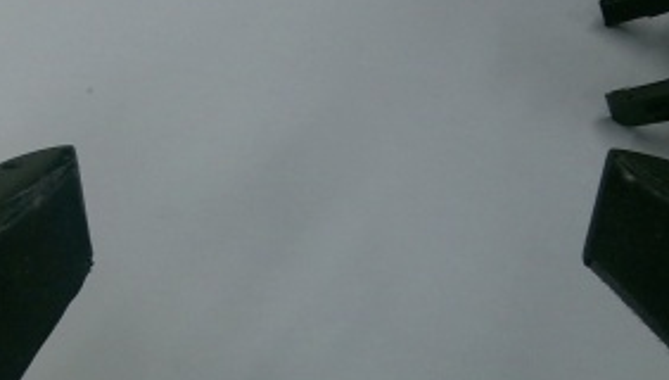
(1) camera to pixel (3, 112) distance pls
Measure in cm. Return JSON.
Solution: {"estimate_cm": 24.4}
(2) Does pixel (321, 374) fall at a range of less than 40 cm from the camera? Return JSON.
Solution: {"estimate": true}
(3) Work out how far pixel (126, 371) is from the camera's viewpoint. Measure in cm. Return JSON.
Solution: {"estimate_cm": 20.0}
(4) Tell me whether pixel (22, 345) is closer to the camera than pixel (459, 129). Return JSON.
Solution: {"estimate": true}
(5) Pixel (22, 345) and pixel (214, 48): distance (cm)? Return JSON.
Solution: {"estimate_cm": 23.4}
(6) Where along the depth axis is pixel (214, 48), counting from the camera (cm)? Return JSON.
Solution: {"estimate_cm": 28.0}
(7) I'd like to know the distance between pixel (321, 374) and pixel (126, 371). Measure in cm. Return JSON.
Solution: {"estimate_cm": 7.8}
